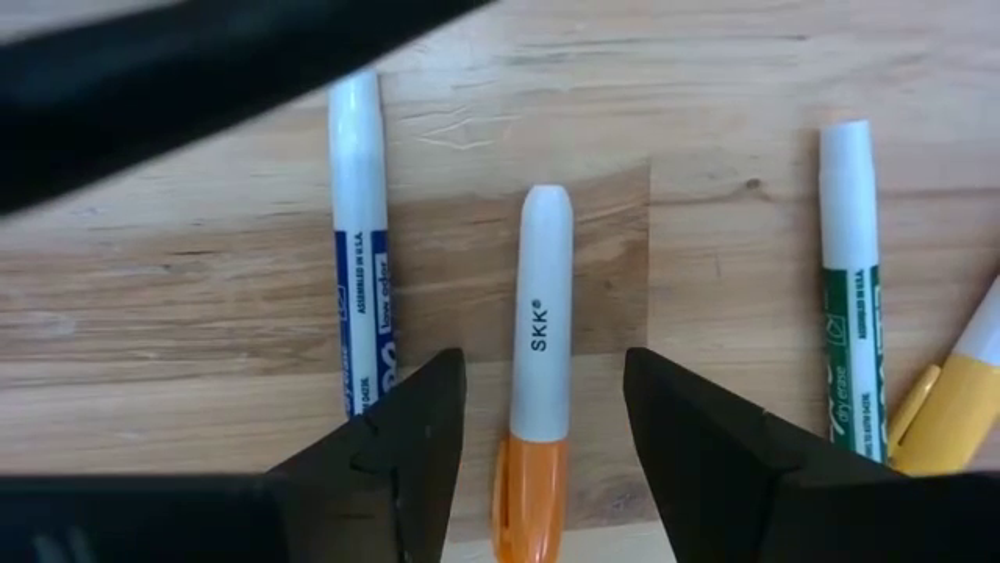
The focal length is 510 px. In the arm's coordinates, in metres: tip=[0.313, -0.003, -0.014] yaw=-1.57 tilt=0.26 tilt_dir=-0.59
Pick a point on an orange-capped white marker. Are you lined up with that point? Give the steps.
Orange-capped white marker: at (538, 344)
Spot straight below the gripper: (550, 374)
Offset right in the image ≈ -0.004 m
Offset up in the image ≈ 0.009 m
Image right, in the arm's axes = (cos(yaw), sin(yaw)) = (cos(-1.57), sin(-1.57)) = (0.001, -1.000)
Image up, in the arm's axes = (-sin(yaw), cos(yaw)) = (1.000, 0.001)
Move = offset right * image right + offset up * image up = -0.004 * (0.001, -1.000) + 0.009 * (1.000, 0.001) = (0.009, 0.004) m
Goal = tip + move = (0.313, -0.003) + (0.009, 0.004) = (0.322, 0.001) m
Length of the move = sqrt(0.009^2 + 0.004^2) = 0.010 m
Lined up (within 0.02 m)? 0.010 < 0.02, so yes
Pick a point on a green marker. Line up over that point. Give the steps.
Green marker: at (852, 282)
Spot straight below the gripper: (550, 374)
Offset right in the image ≈ 0.063 m
Offset up in the image ≈ 0.020 m
Image right, in the arm's axes = (cos(yaw), sin(yaw)) = (cos(-1.57), sin(-1.57)) = (0.001, -1.000)
Image up, in the arm's axes = (-sin(yaw), cos(yaw)) = (1.000, 0.001)
Move = offset right * image right + offset up * image up = 0.063 * (0.001, -1.000) + 0.020 * (1.000, 0.001) = (0.020, -0.063) m
Goal = tip + move = (0.313, -0.003) + (0.020, -0.063) = (0.333, -0.066) m
Length of the move = sqrt(0.020^2 + (-0.063)^2) = 0.066 m
Lined up already (within 0.02 m)? 0.066 >= 0.02, so no
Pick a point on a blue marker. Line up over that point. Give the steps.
Blue marker: at (360, 249)
Spot straight below the gripper: (550, 374)
Offset right in the image ≈ -0.038 m
Offset up in the image ≈ 0.028 m
Image right, in the arm's axes = (cos(yaw), sin(yaw)) = (cos(-1.57), sin(-1.57)) = (0.001, -1.000)
Image up, in the arm's axes = (-sin(yaw), cos(yaw)) = (1.000, 0.001)
Move = offset right * image right + offset up * image up = -0.038 * (0.001, -1.000) + 0.028 * (1.000, 0.001) = (0.028, 0.038) m
Goal = tip + move = (0.313, -0.003) + (0.028, 0.038) = (0.341, 0.035) m
Length of the move = sqrt(0.028^2 + 0.038^2) = 0.047 m
Lined up already (within 0.02 m)? 0.047 >= 0.02, so no
